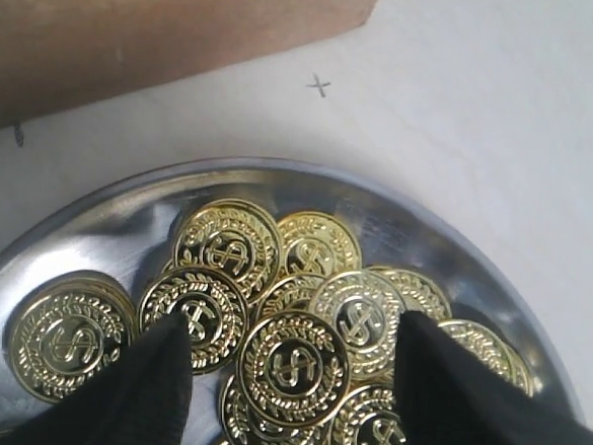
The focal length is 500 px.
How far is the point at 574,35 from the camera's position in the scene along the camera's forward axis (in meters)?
0.23

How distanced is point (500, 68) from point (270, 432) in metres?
0.17

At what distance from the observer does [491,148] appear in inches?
8.16

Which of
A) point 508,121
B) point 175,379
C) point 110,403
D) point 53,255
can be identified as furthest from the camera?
point 508,121

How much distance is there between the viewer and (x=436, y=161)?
0.20 meters

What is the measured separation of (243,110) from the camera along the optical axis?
7.56 inches

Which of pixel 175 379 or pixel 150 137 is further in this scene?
pixel 150 137

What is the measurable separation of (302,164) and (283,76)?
0.170 ft

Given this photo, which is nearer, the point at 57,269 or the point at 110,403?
the point at 110,403

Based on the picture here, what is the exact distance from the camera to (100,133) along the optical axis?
0.18 m

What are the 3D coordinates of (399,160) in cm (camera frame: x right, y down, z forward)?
(4.1, -2.5, 19.8)

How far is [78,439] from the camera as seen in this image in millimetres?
69

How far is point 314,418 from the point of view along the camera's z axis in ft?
0.49

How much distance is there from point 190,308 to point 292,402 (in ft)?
0.14

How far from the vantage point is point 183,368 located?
110mm

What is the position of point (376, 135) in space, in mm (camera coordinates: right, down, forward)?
(32, -35, 199)

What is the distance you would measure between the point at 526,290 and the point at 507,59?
9.9 cm

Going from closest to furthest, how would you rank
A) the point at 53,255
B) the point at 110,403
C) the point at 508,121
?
1. the point at 110,403
2. the point at 53,255
3. the point at 508,121

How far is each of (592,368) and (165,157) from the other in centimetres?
18.3

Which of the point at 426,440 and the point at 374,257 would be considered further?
the point at 374,257

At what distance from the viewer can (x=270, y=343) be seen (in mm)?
153

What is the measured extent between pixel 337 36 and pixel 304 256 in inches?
3.91

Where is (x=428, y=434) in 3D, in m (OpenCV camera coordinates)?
(0.025, 0.041, 0.099)
